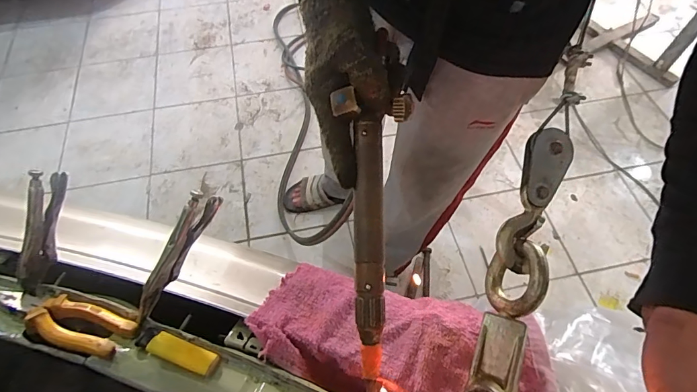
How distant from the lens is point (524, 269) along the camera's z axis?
14.84 inches

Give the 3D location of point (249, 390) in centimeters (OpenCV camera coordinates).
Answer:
(-9.5, 18.5, 38.9)

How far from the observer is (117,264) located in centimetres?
52.1

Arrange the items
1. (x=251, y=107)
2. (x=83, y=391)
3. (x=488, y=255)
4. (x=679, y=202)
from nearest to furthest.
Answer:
1. (x=679, y=202)
2. (x=83, y=391)
3. (x=488, y=255)
4. (x=251, y=107)

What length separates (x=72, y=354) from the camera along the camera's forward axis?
1.318 feet

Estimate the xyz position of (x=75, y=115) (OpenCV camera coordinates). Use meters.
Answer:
(-1.130, -0.334, 1.674)

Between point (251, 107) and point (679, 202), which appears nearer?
point (679, 202)

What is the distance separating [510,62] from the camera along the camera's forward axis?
0.455 metres

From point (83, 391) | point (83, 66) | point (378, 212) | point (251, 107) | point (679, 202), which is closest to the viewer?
point (679, 202)

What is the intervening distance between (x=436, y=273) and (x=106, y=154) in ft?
4.252

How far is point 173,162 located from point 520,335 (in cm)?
137.7

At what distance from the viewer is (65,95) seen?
1.748m

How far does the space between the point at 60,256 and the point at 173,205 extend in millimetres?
941

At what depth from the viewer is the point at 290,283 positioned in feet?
1.636

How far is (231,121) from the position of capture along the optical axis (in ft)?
5.106

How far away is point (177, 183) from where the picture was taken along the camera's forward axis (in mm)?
1405

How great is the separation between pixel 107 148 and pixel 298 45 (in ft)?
2.882

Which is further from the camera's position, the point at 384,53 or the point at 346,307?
the point at 346,307

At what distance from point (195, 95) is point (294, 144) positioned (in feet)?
1.686

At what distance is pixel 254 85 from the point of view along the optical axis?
5.425 ft

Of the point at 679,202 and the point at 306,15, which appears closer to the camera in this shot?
the point at 679,202

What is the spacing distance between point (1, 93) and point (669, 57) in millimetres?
2846

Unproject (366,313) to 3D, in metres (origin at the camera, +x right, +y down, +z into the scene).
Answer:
(0.015, 0.098, 0.342)
